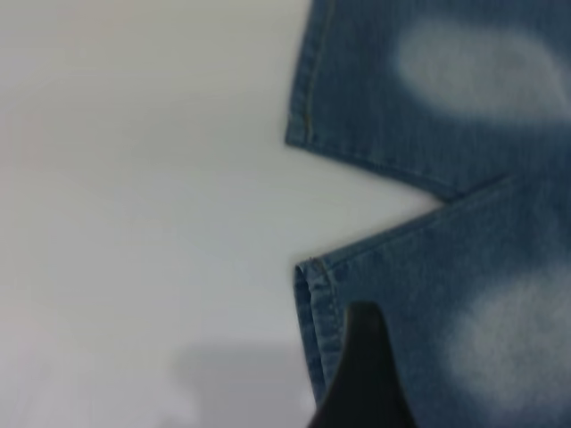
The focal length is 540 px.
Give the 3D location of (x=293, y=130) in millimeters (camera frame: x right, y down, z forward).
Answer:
(2, -73, 446)

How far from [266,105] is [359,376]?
1.255 ft

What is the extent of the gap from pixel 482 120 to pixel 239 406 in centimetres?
29.7

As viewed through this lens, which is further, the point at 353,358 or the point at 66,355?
the point at 66,355

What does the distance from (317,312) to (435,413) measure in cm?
10.7

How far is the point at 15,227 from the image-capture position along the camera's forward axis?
0.414 meters

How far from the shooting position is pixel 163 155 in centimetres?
43.7

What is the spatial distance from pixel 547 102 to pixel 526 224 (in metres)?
0.116

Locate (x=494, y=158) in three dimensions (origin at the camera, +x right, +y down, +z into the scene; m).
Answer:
(0.165, -0.050, 0.446)

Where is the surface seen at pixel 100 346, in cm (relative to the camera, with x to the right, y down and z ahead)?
(-13.6, 9.0, 39.2)

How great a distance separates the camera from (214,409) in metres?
0.384

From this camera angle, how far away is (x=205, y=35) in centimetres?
47.1

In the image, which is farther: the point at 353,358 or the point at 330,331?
the point at 330,331

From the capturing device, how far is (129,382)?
15.22 inches

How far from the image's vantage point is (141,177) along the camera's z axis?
431 millimetres

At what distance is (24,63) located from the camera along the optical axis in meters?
0.453

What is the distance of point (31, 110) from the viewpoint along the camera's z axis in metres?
0.442

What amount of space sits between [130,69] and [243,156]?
121 mm

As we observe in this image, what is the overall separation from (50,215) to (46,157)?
48mm

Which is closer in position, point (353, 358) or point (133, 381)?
point (353, 358)

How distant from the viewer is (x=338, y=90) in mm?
460
